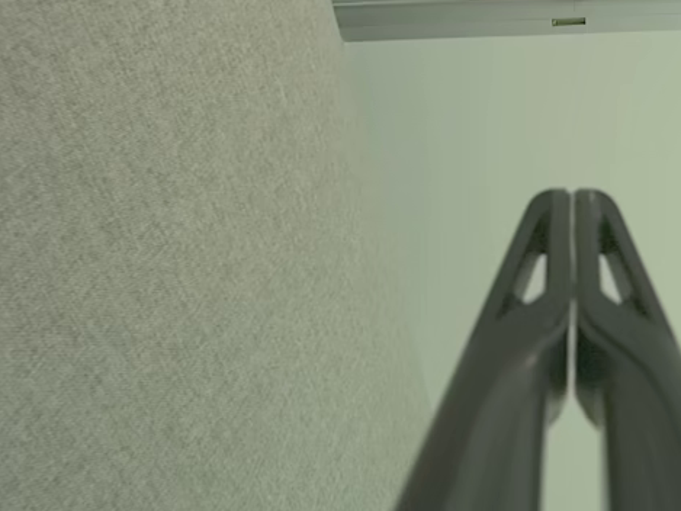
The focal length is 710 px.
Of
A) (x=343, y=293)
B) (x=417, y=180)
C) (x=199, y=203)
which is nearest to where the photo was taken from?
(x=199, y=203)

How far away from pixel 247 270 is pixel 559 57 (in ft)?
1.736

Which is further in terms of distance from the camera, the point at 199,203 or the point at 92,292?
the point at 199,203

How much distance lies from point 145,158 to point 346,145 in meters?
0.183

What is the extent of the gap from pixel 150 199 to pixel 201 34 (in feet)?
0.224

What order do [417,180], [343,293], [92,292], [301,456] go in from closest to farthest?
[92,292], [301,456], [343,293], [417,180]

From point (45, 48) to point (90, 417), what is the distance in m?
0.103

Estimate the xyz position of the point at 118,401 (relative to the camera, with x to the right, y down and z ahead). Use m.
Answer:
(-0.063, 0.042, 0.242)

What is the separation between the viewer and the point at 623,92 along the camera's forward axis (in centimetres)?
71.5

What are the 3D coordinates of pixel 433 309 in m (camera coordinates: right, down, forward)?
(0.127, 0.075, 0.991)

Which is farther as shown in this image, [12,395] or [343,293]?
[343,293]

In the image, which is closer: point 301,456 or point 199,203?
point 199,203

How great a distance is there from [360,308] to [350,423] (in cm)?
6.4

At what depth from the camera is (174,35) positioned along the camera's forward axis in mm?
261

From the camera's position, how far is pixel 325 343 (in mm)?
383

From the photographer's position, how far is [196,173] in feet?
0.898

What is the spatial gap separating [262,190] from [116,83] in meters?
0.092

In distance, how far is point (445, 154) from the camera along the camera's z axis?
829 mm

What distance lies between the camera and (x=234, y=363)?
30.0 centimetres

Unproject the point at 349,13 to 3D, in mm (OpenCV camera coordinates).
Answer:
(7, -257, 756)

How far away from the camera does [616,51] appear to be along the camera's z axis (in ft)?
2.260

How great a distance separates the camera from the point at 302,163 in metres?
0.356

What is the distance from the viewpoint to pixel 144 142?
0.247m
